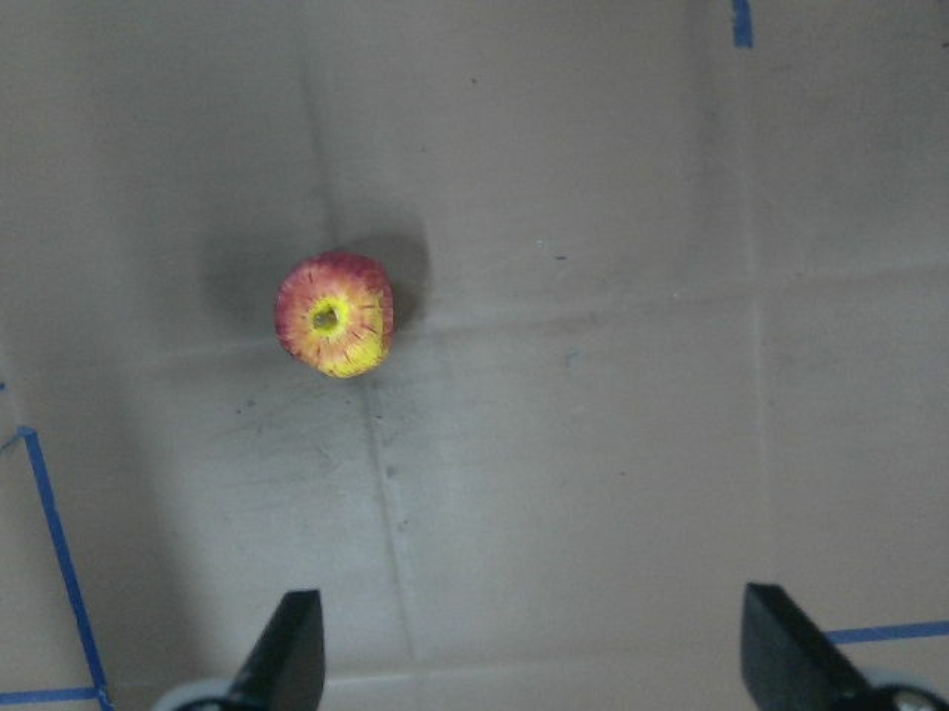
Side to side, the width of the apple at [334, 299] is about sixty-three millimetres.
From the viewpoint of this photo, the apple at [334, 299] is three hundred sixty-five millimetres away.
